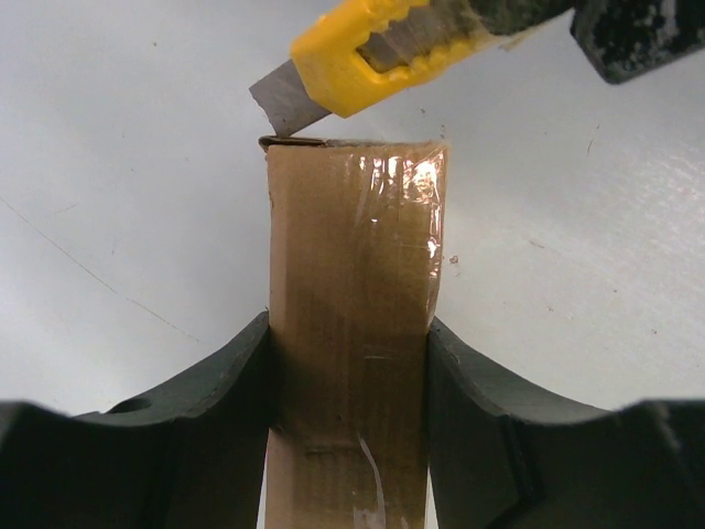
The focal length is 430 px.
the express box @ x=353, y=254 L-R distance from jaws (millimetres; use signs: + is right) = 1
